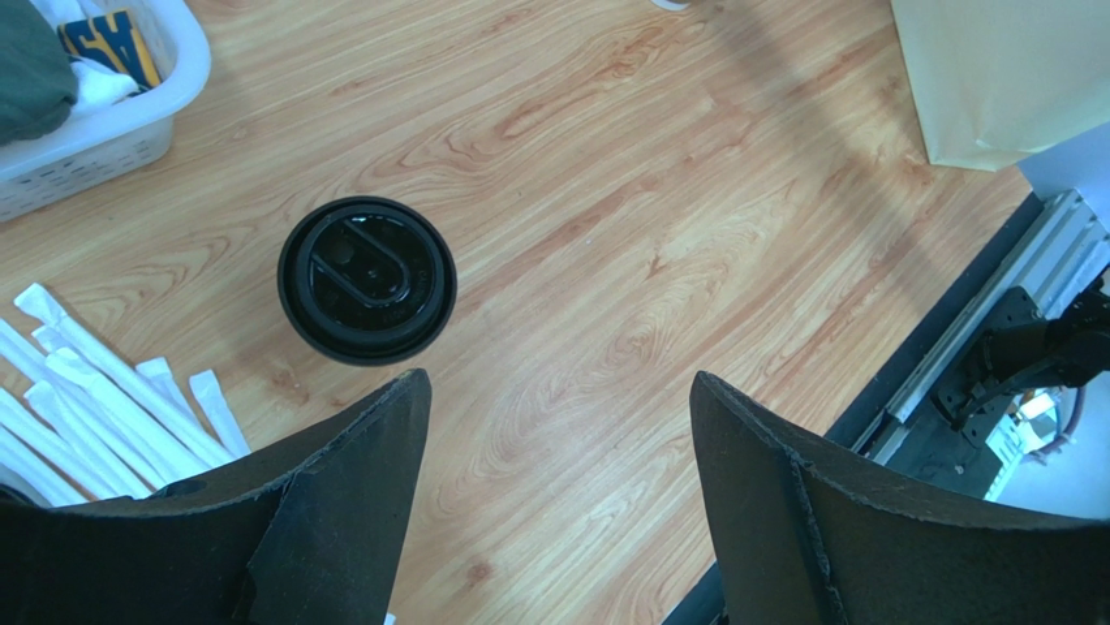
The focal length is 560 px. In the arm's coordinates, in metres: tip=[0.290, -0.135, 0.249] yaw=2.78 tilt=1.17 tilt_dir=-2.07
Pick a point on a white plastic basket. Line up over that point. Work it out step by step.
White plastic basket: pixel (110, 142)
Spot straight below the gripper: (447, 438)
Gap right in the image ≈ -0.177 m
Gap up in the image ≈ 0.124 m
Image right, in the arm's axes = (cos(yaw), sin(yaw)) = (cos(2.78), sin(2.78)) = (-0.935, 0.354)
Image up, in the arm's axes = (-sin(yaw), cos(yaw)) = (-0.354, -0.935)
Move = gap right · image right + gap up · image up = -0.177 · (-0.935, 0.354) + 0.124 · (-0.354, -0.935) = (0.122, -0.179) m
Goal = tip + move = (0.290, -0.135) + (0.122, -0.179) = (0.412, -0.314) m
Length of the move = √(0.122² + (-0.179)²) = 0.217 m
Already lined up (within 0.02 m)? 0.217 ≥ 0.02, so no
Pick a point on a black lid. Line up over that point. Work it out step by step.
Black lid: pixel (368, 266)
Spot straight below the gripper: (447, 438)
Gap right in the image ≈ -0.057 m
Gap up in the image ≈ 0.078 m
Image right, in the arm's axes = (cos(yaw), sin(yaw)) = (cos(2.78), sin(2.78)) = (-0.935, 0.354)
Image up, in the arm's axes = (-sin(yaw), cos(yaw)) = (-0.354, -0.935)
Move = gap right · image right + gap up · image up = -0.057 · (-0.935, 0.354) + 0.078 · (-0.354, -0.935) = (0.026, -0.093) m
Goal = tip + move = (0.290, -0.135) + (0.026, -0.093) = (0.316, -0.228) m
Length of the move = √(0.026² + (-0.093)²) = 0.097 m
Already lined up (within 0.02 m)? 0.097 ≥ 0.02, so no
